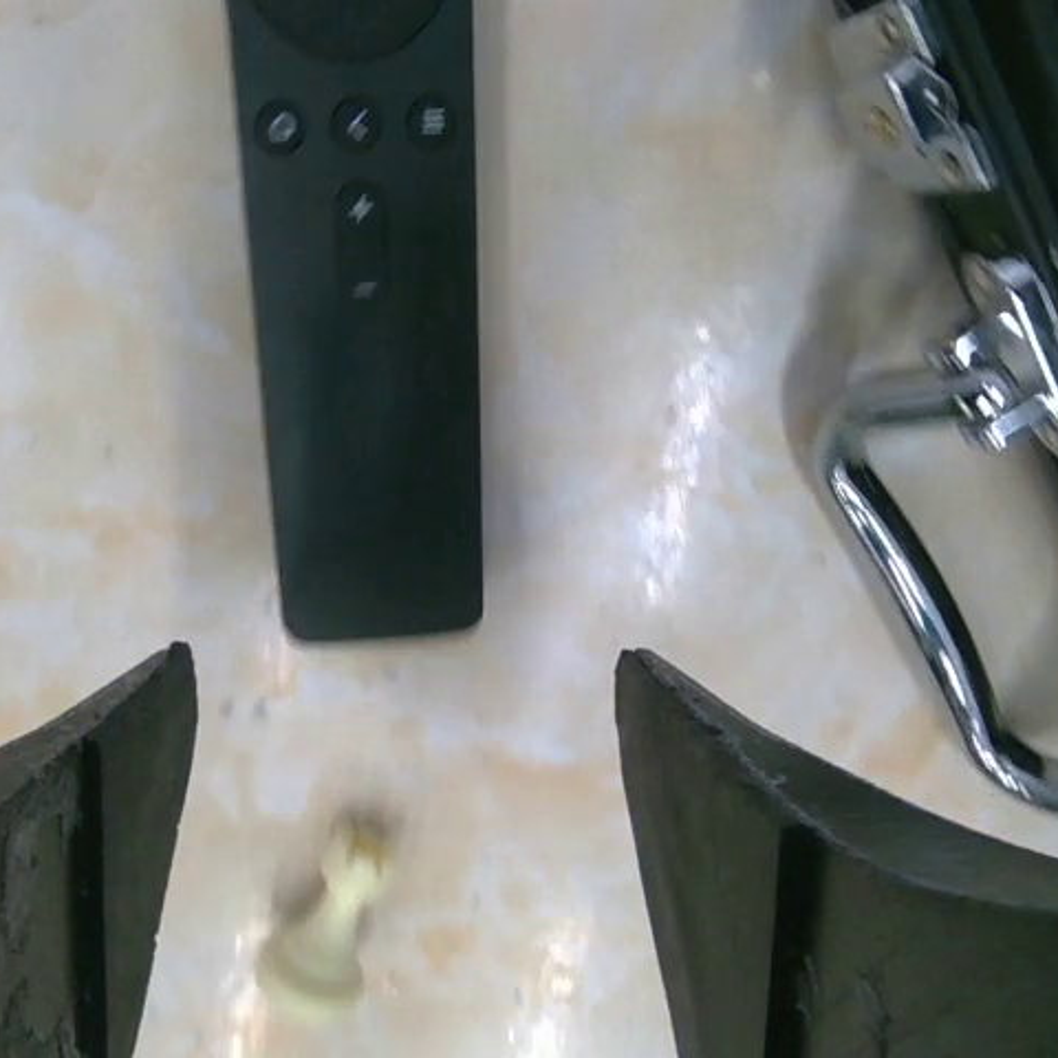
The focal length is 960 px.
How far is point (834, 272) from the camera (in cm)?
17.1
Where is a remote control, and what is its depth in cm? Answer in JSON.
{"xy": [355, 67], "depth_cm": 15.0}
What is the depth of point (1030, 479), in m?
0.18
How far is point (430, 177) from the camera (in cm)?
15.4
